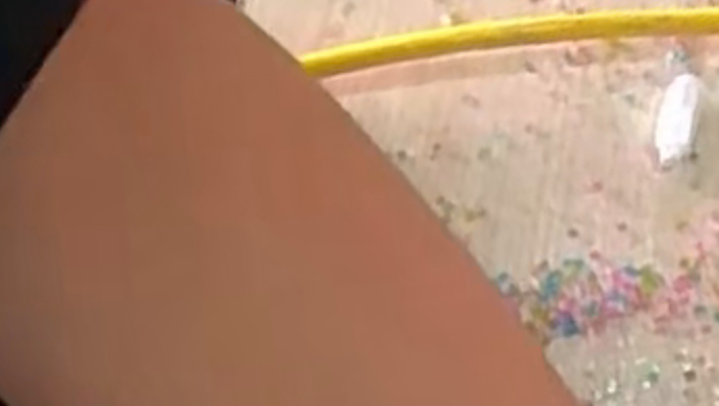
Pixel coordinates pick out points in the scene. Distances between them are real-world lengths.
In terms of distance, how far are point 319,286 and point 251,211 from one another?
2.0 cm

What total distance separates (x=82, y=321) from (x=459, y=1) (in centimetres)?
15.6

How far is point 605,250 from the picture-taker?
0.337 meters

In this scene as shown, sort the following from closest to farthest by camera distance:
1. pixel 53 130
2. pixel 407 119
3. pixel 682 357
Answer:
pixel 53 130 → pixel 682 357 → pixel 407 119

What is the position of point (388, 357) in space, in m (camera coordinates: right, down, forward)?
(0.006, 0.030, 0.264)

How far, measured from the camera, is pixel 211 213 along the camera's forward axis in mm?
266

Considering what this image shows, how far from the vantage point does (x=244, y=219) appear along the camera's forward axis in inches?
10.50

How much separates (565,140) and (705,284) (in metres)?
0.054

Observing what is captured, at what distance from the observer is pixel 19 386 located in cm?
28.7

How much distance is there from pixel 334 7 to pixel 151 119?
4.58 inches

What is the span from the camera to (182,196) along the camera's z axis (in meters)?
0.264

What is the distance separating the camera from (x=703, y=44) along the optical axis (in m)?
0.357

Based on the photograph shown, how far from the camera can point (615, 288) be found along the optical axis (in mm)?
332

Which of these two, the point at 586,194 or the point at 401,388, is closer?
the point at 401,388

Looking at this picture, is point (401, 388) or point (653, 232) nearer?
point (401, 388)

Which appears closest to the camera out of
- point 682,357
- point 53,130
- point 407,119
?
point 53,130

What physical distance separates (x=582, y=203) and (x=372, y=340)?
100 millimetres

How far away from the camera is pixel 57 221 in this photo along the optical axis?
265mm

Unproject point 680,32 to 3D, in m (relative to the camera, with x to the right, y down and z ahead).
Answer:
(0.086, -0.046, 0.354)

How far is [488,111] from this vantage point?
1.178ft

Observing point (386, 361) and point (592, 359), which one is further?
point (592, 359)

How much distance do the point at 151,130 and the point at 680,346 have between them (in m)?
0.142

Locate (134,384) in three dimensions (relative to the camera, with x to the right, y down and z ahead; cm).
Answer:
(-4.6, 3.7, 27.4)
